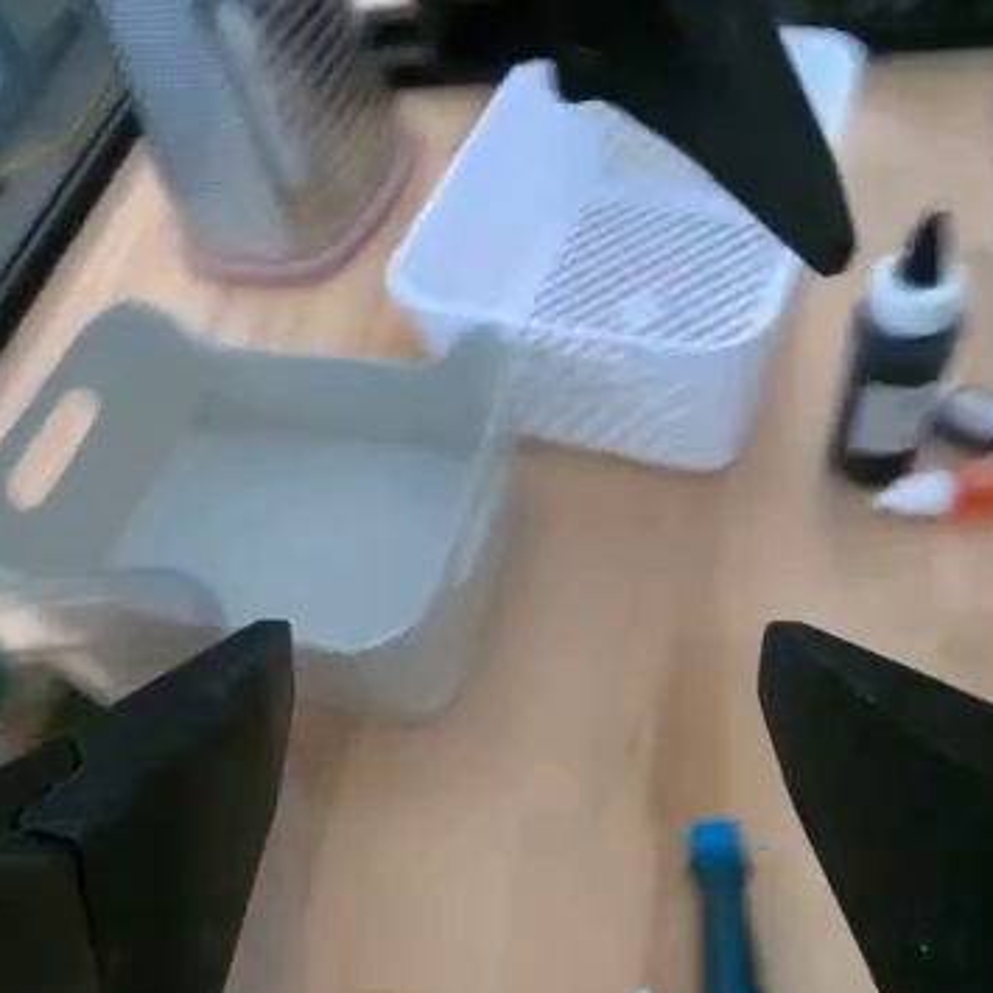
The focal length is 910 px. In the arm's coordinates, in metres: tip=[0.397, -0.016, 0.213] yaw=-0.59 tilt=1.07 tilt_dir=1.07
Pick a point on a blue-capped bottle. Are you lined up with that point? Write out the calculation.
Blue-capped bottle: pixel (720, 896)
Where the gripper would land, going straight down: below the picture
Error right in the picture ≈ 0.037 m
Error up in the picture ≈ 0.033 m
Picture right, in the arm's axes = (cos(yaw), sin(yaw)) = (cos(-0.59), sin(-0.59)) = (0.831, -0.556)
Picture up, in the arm's axes = (-sin(yaw), cos(yaw)) = (0.556, 0.831)
Move = error right × picture right + error up × picture up = 0.037 × (0.831, -0.556) + 0.033 × (0.556, 0.831) = (0.049, 0.007) m
Goal = tip + move = (0.397, -0.016) + (0.049, 0.007) = (0.446, -0.009) m
Distance to move = √(0.049² + 0.007²) = 0.049 m
Lined up (within 0.02 m)? 0.049 ≥ 0.02, so no
